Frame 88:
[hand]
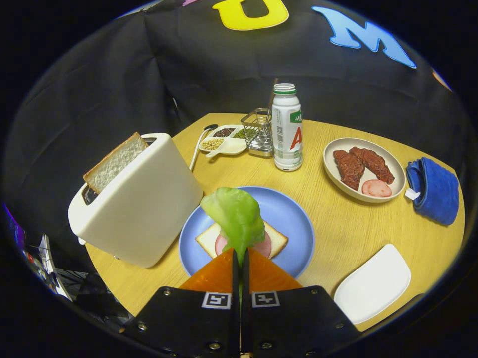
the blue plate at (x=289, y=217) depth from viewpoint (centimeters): 24.0
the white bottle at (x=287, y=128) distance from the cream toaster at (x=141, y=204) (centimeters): 27.6
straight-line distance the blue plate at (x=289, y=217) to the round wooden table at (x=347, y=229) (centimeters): 11.0
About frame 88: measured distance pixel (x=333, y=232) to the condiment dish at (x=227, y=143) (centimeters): 38.7
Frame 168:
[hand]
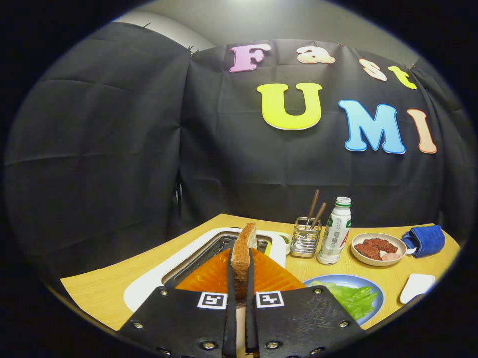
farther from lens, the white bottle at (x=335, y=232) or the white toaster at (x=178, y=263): white bottle
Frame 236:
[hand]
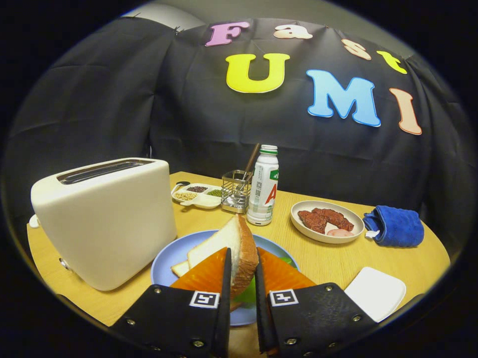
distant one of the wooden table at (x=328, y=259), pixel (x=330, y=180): pixel (x=330, y=180)
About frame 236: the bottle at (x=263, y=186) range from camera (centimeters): 34.2
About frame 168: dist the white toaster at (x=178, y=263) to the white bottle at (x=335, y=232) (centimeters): 33.7
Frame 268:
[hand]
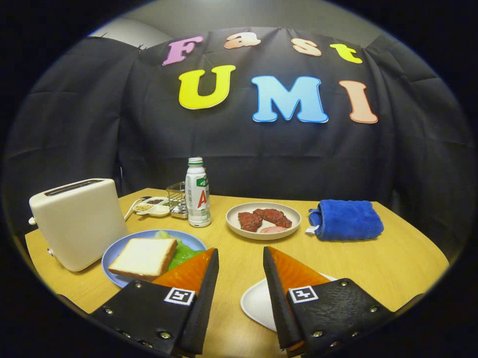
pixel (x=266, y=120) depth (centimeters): 67.0
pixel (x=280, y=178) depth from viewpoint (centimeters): 70.5
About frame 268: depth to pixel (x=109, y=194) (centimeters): 24.6
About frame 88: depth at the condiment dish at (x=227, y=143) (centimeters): 46.9
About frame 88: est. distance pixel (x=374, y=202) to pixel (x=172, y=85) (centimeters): 98.2
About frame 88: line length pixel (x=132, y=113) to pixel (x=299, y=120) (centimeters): 79.9
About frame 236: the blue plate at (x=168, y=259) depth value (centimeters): 19.0
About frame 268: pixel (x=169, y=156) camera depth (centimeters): 75.5
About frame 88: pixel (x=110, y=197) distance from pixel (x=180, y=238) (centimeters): 13.1
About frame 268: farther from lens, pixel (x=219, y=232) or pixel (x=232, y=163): pixel (x=232, y=163)
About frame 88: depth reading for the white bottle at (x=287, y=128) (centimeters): 26.8
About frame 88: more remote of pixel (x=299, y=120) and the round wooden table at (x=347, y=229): pixel (x=299, y=120)
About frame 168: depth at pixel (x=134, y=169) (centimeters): 60.5
